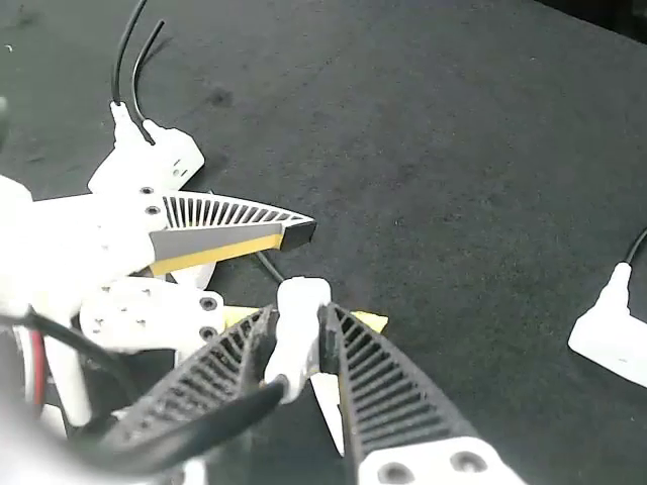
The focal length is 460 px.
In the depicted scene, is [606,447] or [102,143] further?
[102,143]

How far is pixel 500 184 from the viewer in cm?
29.7

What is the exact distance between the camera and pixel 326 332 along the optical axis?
11.6 cm

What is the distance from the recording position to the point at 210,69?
361 mm

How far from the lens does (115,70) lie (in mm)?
366

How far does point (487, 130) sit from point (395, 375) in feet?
0.86

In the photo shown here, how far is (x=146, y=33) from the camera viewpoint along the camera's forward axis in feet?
1.26

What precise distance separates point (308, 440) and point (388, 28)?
301mm

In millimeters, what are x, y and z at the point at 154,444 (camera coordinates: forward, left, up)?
(74, 26, -33)

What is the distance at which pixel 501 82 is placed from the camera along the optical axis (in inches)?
13.01

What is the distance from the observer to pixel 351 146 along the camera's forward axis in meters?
0.32

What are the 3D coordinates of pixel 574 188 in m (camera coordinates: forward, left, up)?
(0.291, -0.162, 0.030)

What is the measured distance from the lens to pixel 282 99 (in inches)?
13.51

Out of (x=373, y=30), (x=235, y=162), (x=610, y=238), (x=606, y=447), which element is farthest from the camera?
(x=373, y=30)

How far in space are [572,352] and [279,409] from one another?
0.16 meters

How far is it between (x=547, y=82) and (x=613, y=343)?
18.6 centimetres

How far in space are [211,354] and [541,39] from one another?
0.35 meters

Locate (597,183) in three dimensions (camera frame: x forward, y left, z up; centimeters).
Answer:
(29.1, -17.7, 3.3)

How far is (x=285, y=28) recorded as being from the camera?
37.2cm

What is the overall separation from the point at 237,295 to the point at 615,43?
1.065ft

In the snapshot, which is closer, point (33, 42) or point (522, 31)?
point (522, 31)

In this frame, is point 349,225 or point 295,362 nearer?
point 295,362

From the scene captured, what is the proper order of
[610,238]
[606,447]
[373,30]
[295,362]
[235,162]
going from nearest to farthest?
1. [295,362]
2. [606,447]
3. [610,238]
4. [235,162]
5. [373,30]
